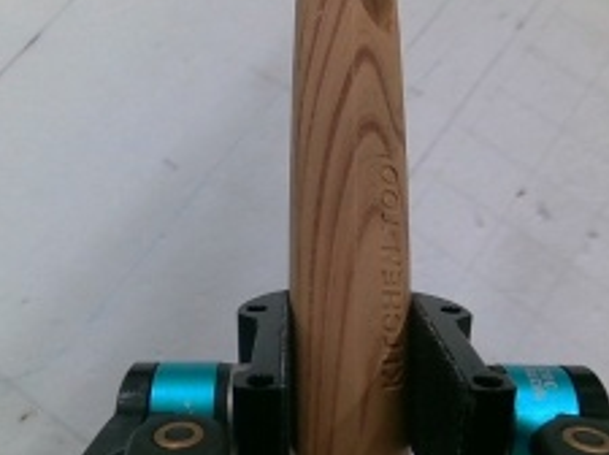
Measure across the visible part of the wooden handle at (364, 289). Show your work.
Physical span ≈ 1.7 cm
Opposite edges: (290, 289), (407, 289)
Span in pixels = 407 - 290 = 117 px
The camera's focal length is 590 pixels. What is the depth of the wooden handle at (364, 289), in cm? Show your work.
Depth = focal length × physical span / span in pixels = 590 × 1.7 / 117 = 8.6 cm
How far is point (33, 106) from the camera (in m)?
0.183
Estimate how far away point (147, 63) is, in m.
0.189
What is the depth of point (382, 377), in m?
0.083
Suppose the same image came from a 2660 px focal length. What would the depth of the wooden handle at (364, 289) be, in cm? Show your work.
Depth = focal length × physical span / span in pixels = 2660 × 1.7 / 117 = 38.6 cm
